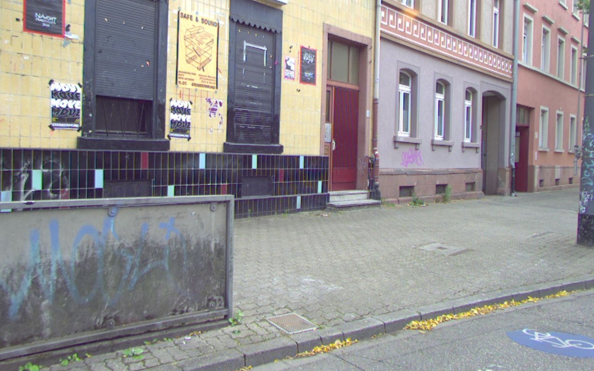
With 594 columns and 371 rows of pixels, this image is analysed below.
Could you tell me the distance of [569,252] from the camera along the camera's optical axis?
8128mm

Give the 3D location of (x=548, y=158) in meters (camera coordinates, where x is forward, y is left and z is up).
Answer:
(23.42, -11.05, 1.22)

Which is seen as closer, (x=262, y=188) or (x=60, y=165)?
(x=60, y=165)

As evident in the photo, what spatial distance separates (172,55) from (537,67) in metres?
18.7

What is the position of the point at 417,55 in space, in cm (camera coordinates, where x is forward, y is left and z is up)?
(1365, -322, 340)

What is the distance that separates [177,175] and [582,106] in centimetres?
722

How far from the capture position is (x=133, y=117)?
7273mm

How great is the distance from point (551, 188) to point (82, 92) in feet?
73.4

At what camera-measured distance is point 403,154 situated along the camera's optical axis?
44.0ft

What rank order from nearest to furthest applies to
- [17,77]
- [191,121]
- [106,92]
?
1. [17,77]
2. [106,92]
3. [191,121]

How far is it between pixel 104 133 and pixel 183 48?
6.27ft

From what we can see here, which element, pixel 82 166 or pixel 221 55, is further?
pixel 221 55

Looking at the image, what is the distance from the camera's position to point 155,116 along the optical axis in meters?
7.36

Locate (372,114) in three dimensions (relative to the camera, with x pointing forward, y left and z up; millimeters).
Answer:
(12152, -1792, 1655)

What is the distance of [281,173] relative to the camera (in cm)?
956

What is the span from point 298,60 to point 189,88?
291 cm

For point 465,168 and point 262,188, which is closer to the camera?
point 262,188

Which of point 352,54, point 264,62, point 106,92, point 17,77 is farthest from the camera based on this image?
point 352,54

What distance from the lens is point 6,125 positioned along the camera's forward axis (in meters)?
5.66

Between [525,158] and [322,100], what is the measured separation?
1322 cm

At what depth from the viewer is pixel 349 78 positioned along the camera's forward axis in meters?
11.8

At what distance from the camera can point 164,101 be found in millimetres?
7411

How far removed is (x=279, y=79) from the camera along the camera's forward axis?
31.1 feet
